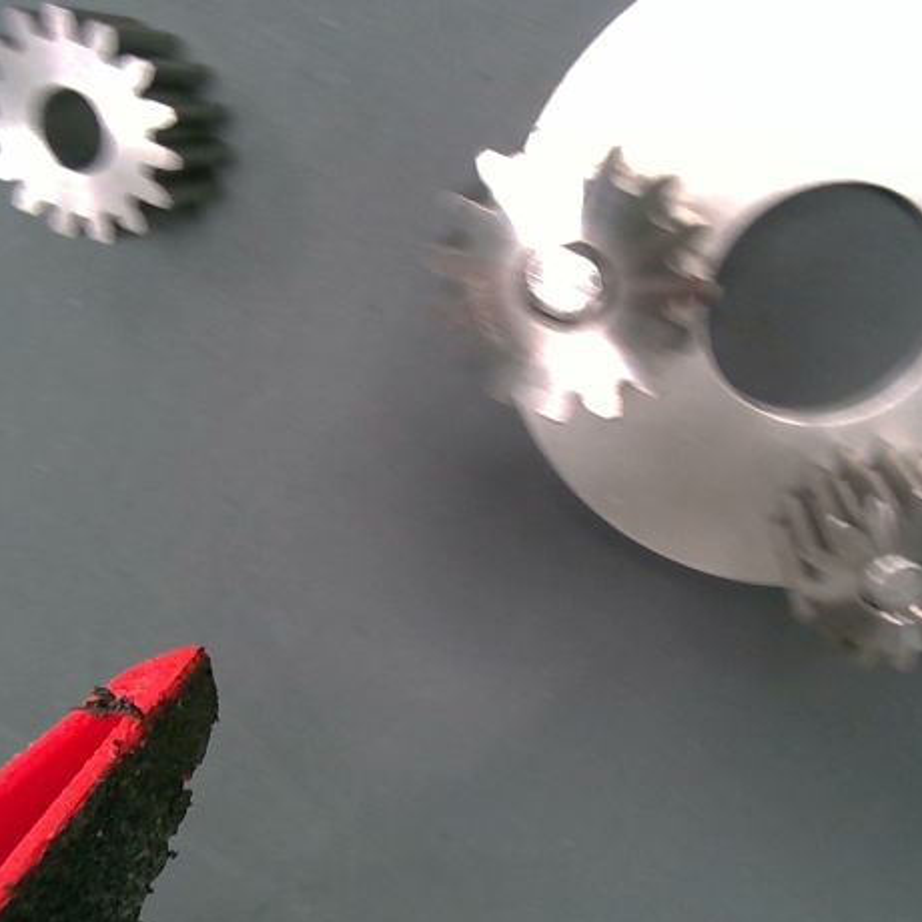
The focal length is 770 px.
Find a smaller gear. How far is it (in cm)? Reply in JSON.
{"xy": [576, 275], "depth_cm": 13.3}
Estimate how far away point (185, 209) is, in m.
0.171
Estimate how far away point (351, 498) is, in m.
0.200
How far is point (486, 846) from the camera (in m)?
0.263
